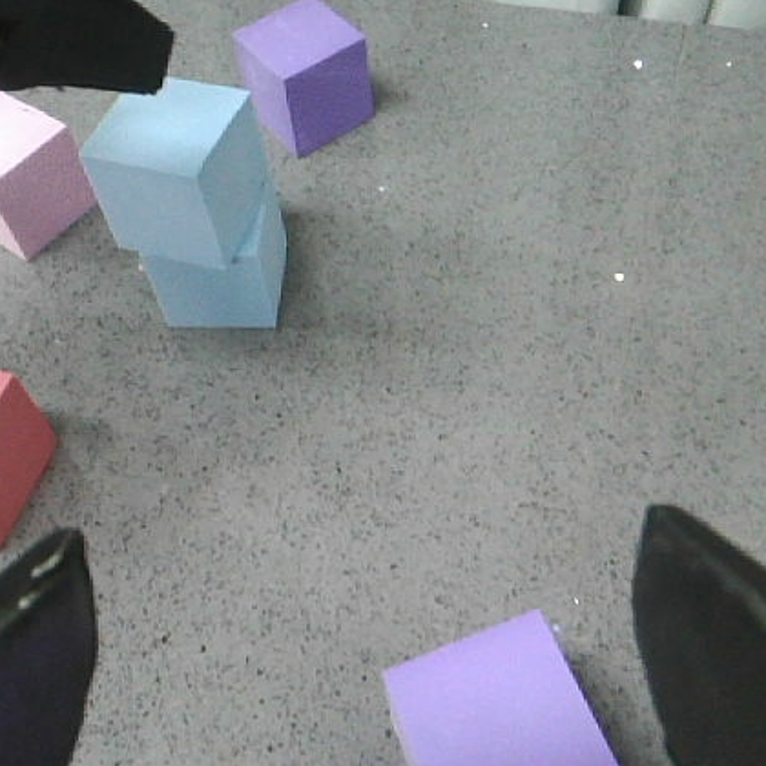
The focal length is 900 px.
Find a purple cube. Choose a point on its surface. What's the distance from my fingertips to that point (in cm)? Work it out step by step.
Where the fingertips would meet: at (378, 586), depth ≈ 11.7 cm
Purple cube: at (301, 55), depth ≈ 52.8 cm
Forward = object depth − fingertip depth = 52.8 − 11.7 = 41.1 cm
Right of the fingertips ≈ -3.5 cm
Down from the fingertips ≈ -19.9 cm
Distance = √(forward² + right² + down²) = √(41.1² + (-3.5)² + (-19.9)²) = 45.8 cm
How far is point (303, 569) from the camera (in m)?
0.401
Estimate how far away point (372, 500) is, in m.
0.418
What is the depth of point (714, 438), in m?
0.424
